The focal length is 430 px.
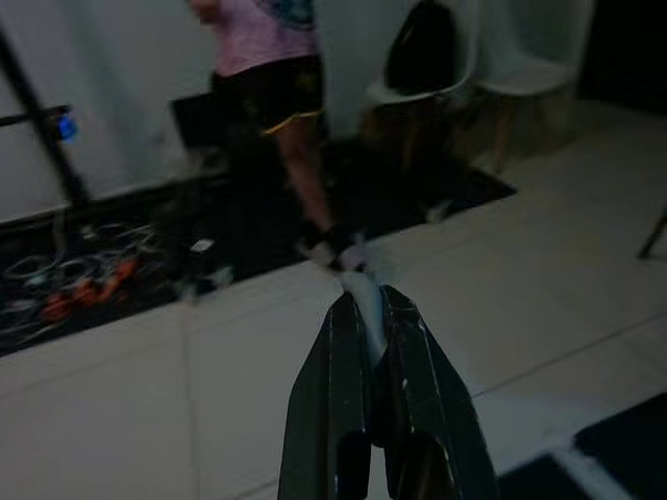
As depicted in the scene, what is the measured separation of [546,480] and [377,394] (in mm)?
1027

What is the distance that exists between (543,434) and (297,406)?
1.068 metres

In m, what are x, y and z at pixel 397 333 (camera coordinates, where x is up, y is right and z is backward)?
(-0.017, 0.012, -0.084)

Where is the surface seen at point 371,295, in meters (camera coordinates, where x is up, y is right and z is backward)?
(-0.011, 0.008, -0.095)

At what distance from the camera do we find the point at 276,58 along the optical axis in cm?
126.7

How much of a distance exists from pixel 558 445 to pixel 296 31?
128.7 centimetres

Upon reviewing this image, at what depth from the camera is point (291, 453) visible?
2.69 inches

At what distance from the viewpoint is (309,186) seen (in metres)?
1.436

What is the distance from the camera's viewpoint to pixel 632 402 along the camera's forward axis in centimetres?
97.7

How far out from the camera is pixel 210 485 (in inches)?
37.30

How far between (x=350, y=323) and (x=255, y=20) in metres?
1.331

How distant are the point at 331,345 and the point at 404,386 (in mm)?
17

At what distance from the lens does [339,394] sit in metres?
0.072

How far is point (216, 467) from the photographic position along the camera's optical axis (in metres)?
0.976

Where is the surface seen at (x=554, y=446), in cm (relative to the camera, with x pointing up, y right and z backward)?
(-43.5, 47.6, -93.3)

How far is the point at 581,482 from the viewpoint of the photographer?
880 millimetres

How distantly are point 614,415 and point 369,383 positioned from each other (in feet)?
3.729

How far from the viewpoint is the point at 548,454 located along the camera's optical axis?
3.026 ft
